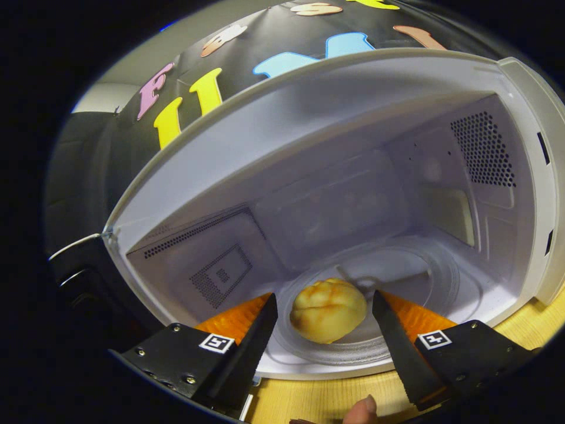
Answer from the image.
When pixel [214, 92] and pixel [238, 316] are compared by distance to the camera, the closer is pixel [238, 316].
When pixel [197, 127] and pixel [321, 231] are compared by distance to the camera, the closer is pixel [197, 127].
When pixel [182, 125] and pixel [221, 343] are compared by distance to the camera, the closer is pixel [221, 343].
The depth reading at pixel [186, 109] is 46.2 centimetres.
